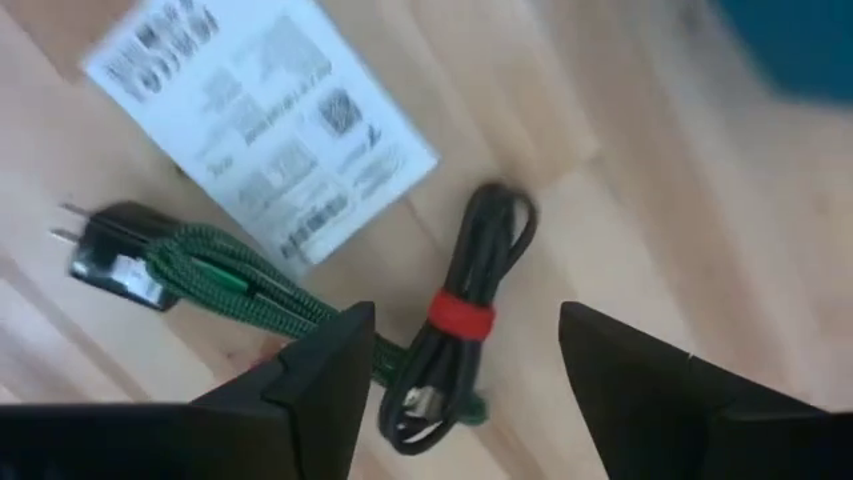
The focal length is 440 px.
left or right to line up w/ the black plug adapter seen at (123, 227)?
Left.

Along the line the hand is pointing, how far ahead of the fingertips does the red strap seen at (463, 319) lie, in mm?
61 mm.

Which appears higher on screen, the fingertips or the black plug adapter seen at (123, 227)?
The black plug adapter seen at (123, 227).

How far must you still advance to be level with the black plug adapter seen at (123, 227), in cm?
6.3 cm.

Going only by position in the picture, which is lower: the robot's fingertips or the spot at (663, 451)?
The spot at (663, 451).

